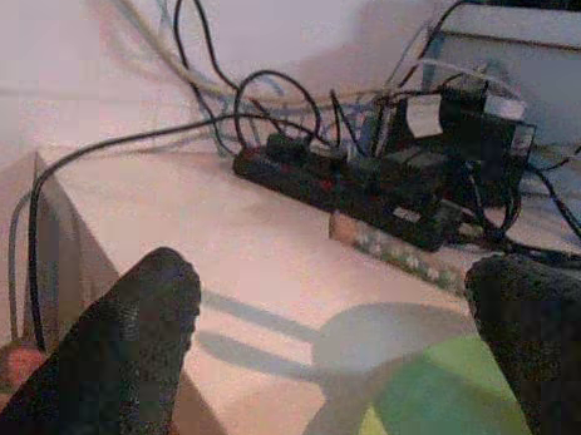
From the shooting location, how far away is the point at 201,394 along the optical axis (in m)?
0.227

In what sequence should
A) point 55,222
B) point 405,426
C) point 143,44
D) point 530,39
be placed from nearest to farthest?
point 405,426 → point 55,222 → point 143,44 → point 530,39

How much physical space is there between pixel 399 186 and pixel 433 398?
24.8 cm

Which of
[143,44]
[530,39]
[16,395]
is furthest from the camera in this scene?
[530,39]

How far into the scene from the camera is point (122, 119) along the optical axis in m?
0.560

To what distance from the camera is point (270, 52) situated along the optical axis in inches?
24.68

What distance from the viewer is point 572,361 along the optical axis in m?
0.070

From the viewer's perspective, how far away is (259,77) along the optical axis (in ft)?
2.047

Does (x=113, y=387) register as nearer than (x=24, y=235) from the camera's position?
Yes

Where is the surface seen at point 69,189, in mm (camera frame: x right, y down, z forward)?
(-191, -23, 441)

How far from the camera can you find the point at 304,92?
637mm

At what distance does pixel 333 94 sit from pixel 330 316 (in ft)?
1.313

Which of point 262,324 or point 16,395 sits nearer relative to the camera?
point 16,395

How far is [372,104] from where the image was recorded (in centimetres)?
71.5

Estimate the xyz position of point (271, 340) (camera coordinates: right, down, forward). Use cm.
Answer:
(-1.1, 6.9, 28.0)

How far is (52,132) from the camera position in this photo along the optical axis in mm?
527

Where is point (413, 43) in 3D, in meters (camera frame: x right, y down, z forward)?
(0.181, -0.256, 0.749)

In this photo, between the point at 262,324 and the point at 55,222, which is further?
the point at 55,222

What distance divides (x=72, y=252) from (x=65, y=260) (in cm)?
2.2

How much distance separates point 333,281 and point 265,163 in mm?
216

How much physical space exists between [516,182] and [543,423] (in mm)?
601

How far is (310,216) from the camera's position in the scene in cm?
49.4

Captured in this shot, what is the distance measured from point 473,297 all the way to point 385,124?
62.8 cm
